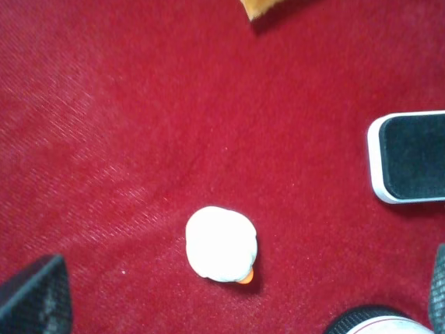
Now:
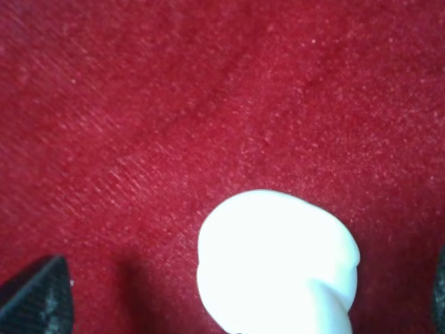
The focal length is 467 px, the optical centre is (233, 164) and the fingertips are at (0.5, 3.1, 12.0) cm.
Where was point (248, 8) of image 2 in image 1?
[199, 139]
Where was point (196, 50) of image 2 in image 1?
[179, 157]
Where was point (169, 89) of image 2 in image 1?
[168, 173]
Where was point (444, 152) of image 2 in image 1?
[286, 189]
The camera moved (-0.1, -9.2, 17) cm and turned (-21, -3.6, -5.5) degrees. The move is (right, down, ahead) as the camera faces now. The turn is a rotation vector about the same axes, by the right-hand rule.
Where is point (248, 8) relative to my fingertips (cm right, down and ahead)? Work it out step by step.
In image 1: (199, 139)
Lens distortion: small
With the camera's turn undone = (199, 139) rotated by (21, 3.6, 5.5) degrees = (238, -46)
Parallax in y = -46 - 8 = -54 px
Pixels from centre = -46 - 164 = -210 px
Depth = (focal length × move down - pixels from centre × move ahead) / parallax = (467 × (-9.2) - (-210) × 17) / (-54) = (-4296.4 - (-3570)) / (-54) = -726.4 / (-54) = 13.5 cm
Right of the camera = (x - centre x) × depth / focal length = (248 - 233) × 13.5 / 467 = 0.4 cm
Down from the camera = (y - centre y) × depth / focal length = (8 - 164) × 13.5 / 467 = -4.5 cm
From the fingertips = (right, down, depth) - fingertips = (0.4, -4.5, 13.5) - (0.5, 3.1, 12.0) = (-0.1, -7.6, 1.5) cm
Between the fingers? no
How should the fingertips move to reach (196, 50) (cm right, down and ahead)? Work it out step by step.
In image 1: (179, 157)
Lens distortion: small
With the camera's turn undone = (179, 157) rotated by (21, 3.6, 5.5) degrees = (215, -27)
Parallax in y = -27 - 50 = -77 px
Pixels from centre = -27 - 164 = -191 px
Depth = (focal length × move down - pixels from centre × move ahead) / parallax = (467 × (-9.2) - (-191) × 17) / (-77) = (-4296.4 - (-3247)) / (-77) = -1049.4 / (-77) = 13.6 cm
Right of the camera = (x - centre x) × depth / focal length = (196 - 233) × 13.6 / 467 = -1.1 cm
Down from the camera = (y - centre y) × depth / focal length = (50 - 164) × 13.6 / 467 = -3.3 cm
From the fingertips = (right, down, depth) - fingertips = (-1.1, -3.3, 13.6) - (0.5, 3.1, 12.0) = (-1.6, -6.4, 1.6) cm
Between the fingers? no
